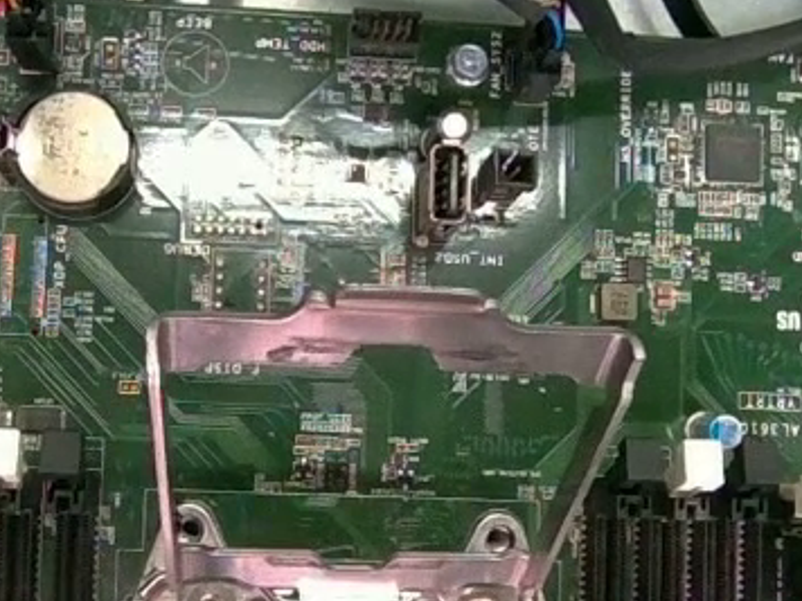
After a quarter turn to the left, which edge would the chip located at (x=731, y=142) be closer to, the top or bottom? Top.
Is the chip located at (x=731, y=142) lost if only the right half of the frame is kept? No.
